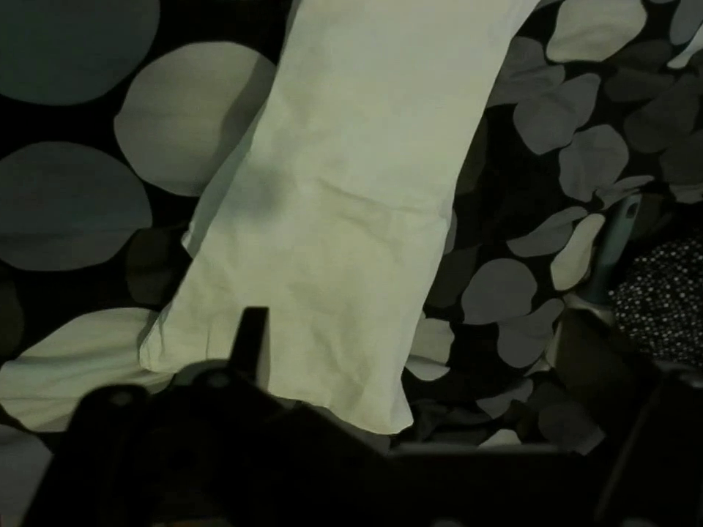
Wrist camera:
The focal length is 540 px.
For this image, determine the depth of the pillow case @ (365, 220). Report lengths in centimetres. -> The camera is separated from the pillow case @ (365, 220) by 34.0 cm.
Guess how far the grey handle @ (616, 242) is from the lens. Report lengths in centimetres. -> The estimated depth of the grey handle @ (616, 242) from the camera is 61.2 cm.
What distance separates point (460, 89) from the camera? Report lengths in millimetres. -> The distance between the lens and point (460, 89) is 344 mm.
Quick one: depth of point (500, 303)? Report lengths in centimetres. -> The range from the camera to point (500, 303) is 56.1 cm.
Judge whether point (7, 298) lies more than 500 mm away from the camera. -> Nope.
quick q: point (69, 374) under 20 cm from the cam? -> Nope.
